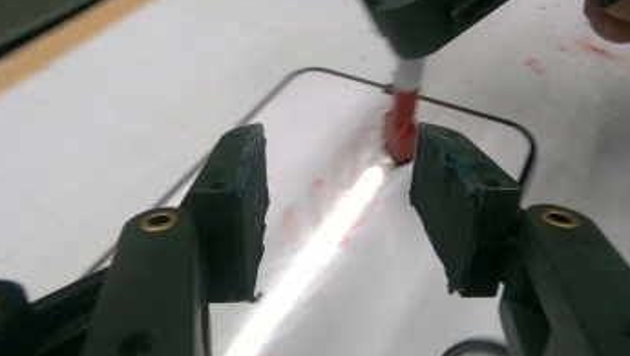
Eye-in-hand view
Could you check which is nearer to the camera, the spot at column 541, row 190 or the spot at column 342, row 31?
The spot at column 541, row 190.
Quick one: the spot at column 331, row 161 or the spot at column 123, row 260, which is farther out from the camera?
The spot at column 331, row 161.
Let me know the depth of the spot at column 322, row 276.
175 millimeters.
